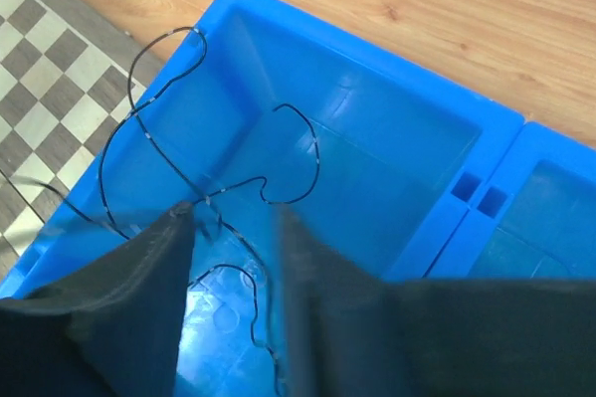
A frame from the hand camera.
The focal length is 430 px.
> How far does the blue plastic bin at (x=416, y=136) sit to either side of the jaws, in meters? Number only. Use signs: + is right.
+0.090
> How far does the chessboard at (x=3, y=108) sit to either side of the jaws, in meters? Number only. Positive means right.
-0.195
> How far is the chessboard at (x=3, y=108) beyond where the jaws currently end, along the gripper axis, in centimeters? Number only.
17.2
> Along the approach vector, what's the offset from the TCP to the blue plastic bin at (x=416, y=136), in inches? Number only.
2.6
